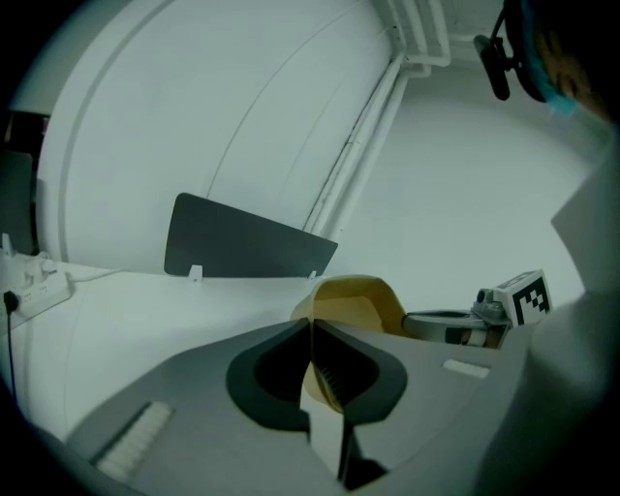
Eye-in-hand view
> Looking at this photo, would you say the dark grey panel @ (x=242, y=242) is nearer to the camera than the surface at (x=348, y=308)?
No
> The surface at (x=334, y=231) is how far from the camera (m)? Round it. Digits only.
0.91
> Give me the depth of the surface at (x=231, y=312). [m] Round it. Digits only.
0.36
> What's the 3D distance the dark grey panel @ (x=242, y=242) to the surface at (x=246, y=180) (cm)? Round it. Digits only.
23
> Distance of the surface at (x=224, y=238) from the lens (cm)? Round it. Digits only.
40
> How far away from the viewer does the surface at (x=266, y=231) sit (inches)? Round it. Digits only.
19
